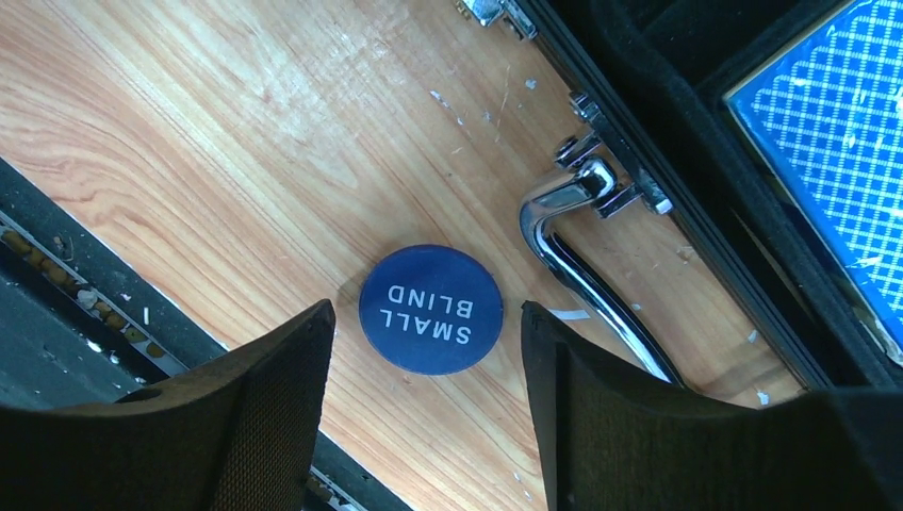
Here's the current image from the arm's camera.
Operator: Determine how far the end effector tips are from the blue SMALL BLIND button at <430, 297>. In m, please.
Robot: 0.006 meters
